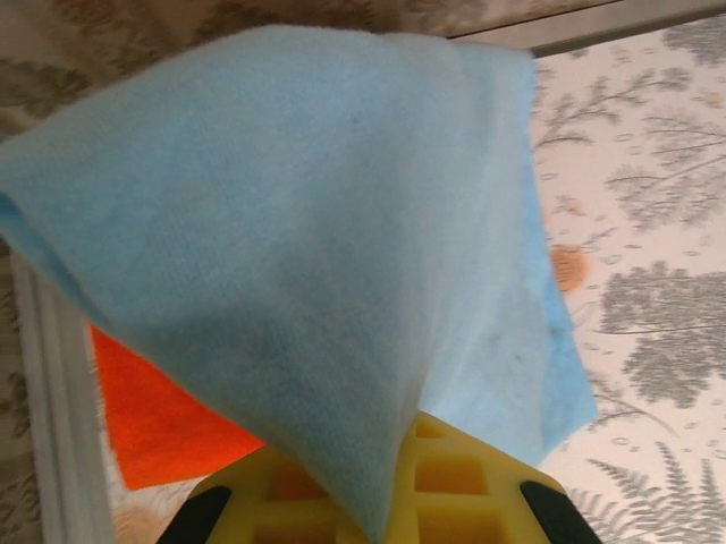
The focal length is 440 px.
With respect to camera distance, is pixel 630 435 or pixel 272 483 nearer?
pixel 272 483

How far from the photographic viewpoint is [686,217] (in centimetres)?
28.1

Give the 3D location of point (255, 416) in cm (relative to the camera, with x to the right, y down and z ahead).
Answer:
(-1.7, 2.2, 6.7)

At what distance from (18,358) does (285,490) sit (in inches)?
14.68

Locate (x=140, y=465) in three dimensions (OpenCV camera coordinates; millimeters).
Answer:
(-135, 115, 261)

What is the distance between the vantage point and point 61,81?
28.6cm

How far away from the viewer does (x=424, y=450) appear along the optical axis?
0.073m

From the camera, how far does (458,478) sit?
0.071 meters

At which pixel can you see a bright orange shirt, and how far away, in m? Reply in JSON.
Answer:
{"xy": [160, 421], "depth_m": 0.259}

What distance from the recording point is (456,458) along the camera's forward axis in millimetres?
71

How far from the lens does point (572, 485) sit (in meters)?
0.267

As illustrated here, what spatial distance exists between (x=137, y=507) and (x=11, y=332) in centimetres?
17.5

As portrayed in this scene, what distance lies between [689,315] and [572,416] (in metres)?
0.101

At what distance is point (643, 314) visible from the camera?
27.6 centimetres

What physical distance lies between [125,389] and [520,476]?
0.260 meters

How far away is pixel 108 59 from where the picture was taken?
276 millimetres

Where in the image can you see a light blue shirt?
(285, 227)

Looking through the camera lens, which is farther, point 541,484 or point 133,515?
point 133,515

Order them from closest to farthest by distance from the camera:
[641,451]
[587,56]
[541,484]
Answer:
[541,484], [641,451], [587,56]
